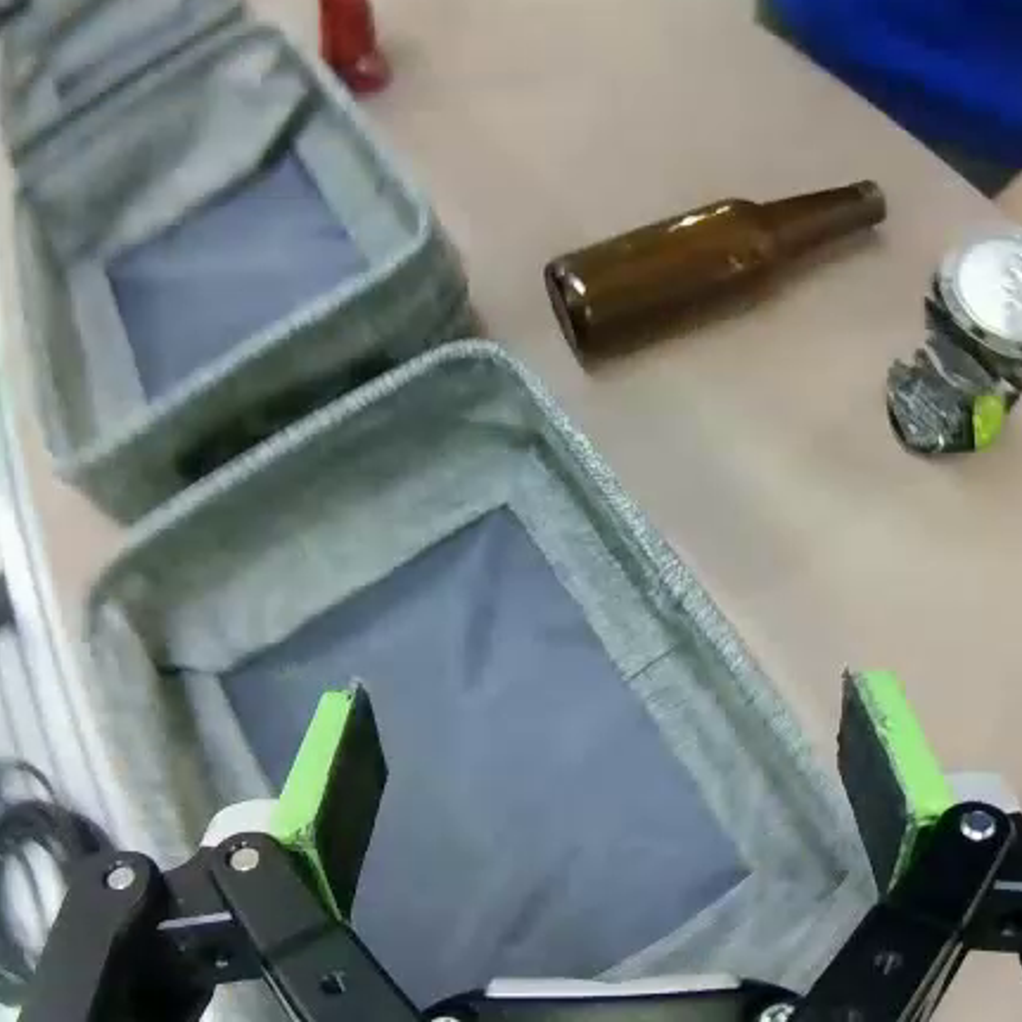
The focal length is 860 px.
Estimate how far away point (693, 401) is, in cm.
43.7
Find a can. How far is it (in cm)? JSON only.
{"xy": [1001, 304], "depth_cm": 30.1}
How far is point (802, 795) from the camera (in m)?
0.296
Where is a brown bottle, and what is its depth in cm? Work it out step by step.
Position in the image: (612, 288)
Opposite edges: (702, 207), (732, 290)
Apparent span = sqrt((732 - 702)**2 + (290 - 207)**2) = 88 px
Actual span ~ 4.6 cm
Depth = focal length * actual span / apparent span = 860 * 4.6 / 88 = 45.0 cm
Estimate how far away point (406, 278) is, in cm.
37.3
